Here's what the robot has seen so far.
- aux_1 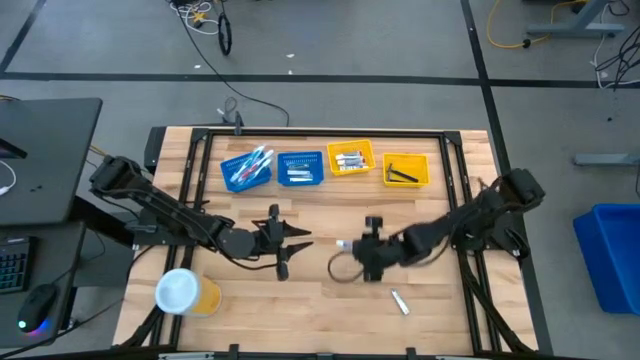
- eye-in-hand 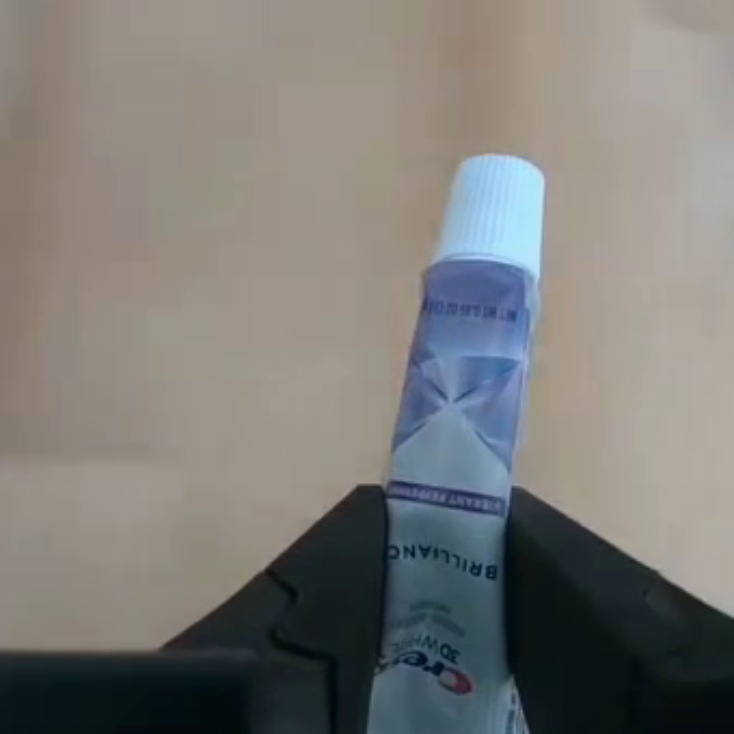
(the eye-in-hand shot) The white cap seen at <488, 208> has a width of 0.015 m.
